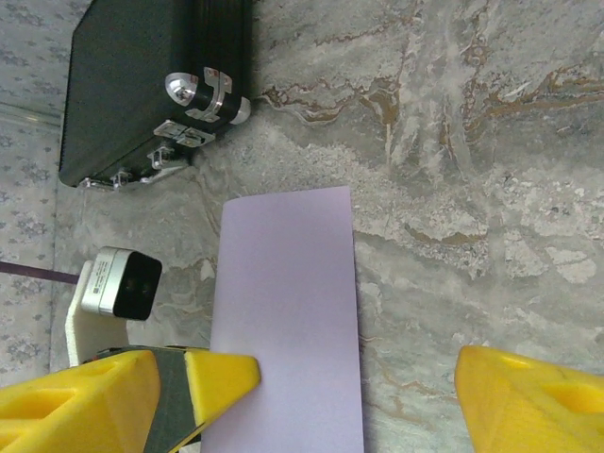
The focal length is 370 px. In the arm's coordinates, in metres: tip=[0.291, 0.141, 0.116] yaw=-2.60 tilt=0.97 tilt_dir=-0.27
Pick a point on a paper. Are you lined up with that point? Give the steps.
Paper: pixel (289, 311)
Going straight down, the gripper lands at: (467, 335)
Error right in the picture ≈ -0.093 m
Error up in the picture ≈ 0.010 m
Picture right, in the arm's axes = (cos(yaw), sin(yaw)) = (cos(-2.60), sin(-2.60)) = (-0.857, -0.516)
Picture up, in the arm's axes = (-sin(yaw), cos(yaw)) = (0.516, -0.857)
Move = error right · picture right + error up · picture up = -0.093 · (-0.857, -0.516) + 0.010 · (0.516, -0.857) = (0.085, 0.039) m
Target = tip + move = (0.291, 0.141) + (0.085, 0.039) = (0.376, 0.180) m
Length of the move = √(0.085² + 0.039²) = 0.094 m
Lined up (within 0.02 m)? 0.094 ≥ 0.02, so no
